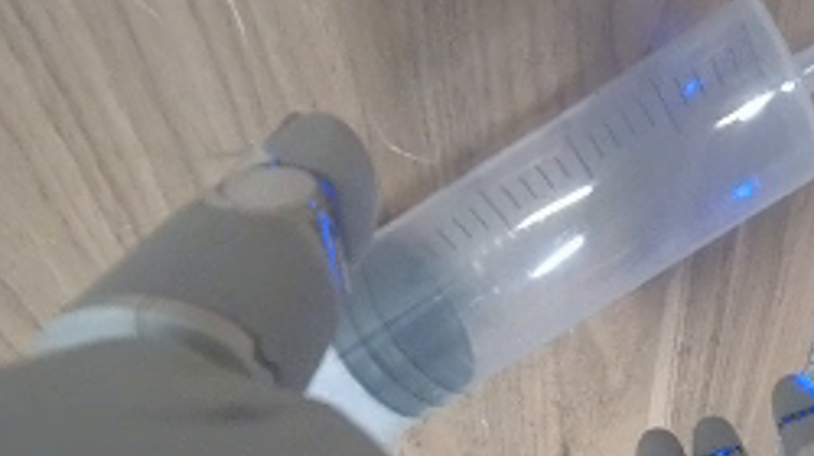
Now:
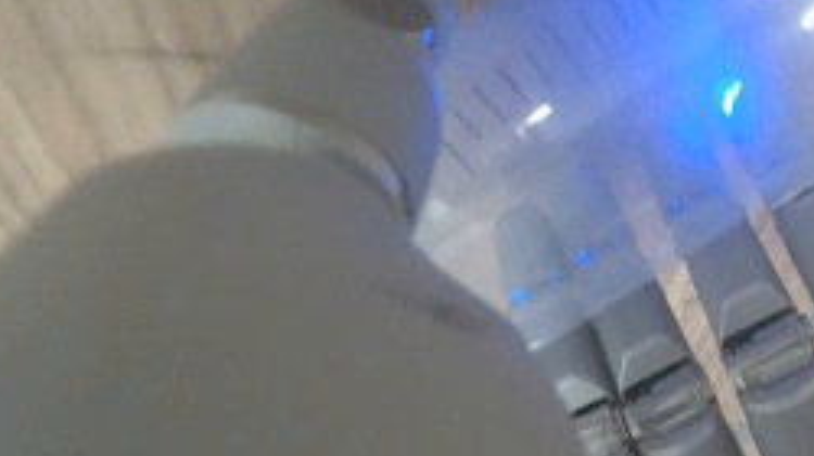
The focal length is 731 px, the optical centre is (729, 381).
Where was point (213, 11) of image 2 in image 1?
hidden
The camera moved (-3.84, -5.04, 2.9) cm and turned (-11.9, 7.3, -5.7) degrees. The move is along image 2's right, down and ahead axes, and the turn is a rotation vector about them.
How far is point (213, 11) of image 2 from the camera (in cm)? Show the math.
In image 1: hidden, so can't triangulate
Estimated depth: about 12.3 cm
